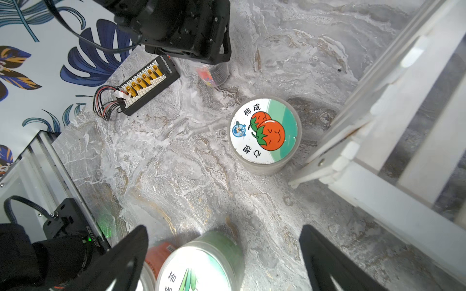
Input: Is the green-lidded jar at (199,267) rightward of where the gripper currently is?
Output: Nope
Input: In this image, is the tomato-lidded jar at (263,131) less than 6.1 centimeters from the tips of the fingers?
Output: Nope
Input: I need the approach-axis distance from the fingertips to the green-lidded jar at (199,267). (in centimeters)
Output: About 3.0 centimeters
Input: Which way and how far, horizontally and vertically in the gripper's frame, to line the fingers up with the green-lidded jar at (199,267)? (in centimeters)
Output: Left 2.7 centimeters / down 8.8 centimeters
